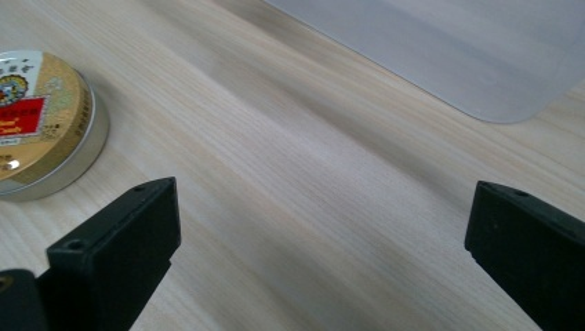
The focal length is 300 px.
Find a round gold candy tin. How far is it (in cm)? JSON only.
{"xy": [54, 113], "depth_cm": 12.9}
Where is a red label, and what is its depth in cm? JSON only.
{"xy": [21, 113], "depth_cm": 12.9}
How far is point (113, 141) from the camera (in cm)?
14.9
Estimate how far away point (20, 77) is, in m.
0.14
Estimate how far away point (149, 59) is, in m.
0.17
